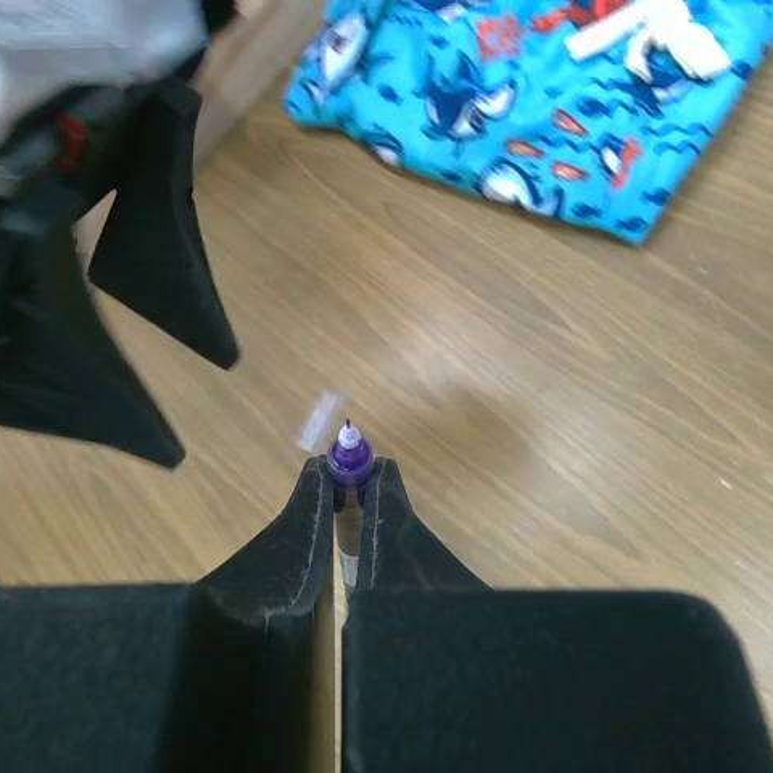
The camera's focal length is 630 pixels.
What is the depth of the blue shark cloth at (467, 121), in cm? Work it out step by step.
Real size ≈ 27.9 cm
Endpoints: (297, 121), (723, 121)
Apparent size = 723 − 297 = 426 px
Depth = focal length × real size ÷ apparent size = 630 × 27.9 ÷ 426 = 41.3 cm
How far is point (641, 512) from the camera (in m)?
0.31
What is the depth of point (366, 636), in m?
0.03
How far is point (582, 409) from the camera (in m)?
0.34
